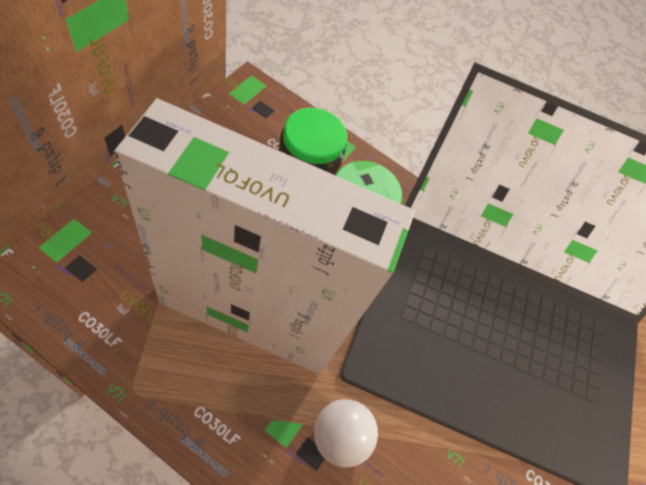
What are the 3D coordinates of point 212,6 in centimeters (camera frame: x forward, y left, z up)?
(73.2, 15.8, 34.0)

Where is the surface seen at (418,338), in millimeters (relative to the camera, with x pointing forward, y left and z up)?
(620, -118, -117)

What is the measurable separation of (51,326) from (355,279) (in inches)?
15.20

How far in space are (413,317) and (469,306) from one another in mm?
79

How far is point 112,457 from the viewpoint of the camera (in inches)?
46.86

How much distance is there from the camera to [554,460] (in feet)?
1.902

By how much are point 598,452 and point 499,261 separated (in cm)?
25.6

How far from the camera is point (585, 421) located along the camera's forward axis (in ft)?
1.994

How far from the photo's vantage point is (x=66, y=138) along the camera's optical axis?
64.5 centimetres

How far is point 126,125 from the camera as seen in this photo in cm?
73.2

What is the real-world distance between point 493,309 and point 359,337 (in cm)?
18.7

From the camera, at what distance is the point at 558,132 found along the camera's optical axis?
24.11 inches

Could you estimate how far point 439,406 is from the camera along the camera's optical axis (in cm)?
58.5

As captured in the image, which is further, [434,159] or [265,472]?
[434,159]

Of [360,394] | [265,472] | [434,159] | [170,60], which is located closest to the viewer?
[265,472]

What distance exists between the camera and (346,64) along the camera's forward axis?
192.7cm

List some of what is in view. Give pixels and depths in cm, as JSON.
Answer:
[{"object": "box", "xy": [256, 235], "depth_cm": 36.6}, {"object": "ball", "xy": [345, 433], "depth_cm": 50.2}, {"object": "laptop", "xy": [534, 275], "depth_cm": 69.0}]

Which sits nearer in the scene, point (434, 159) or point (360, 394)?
point (360, 394)
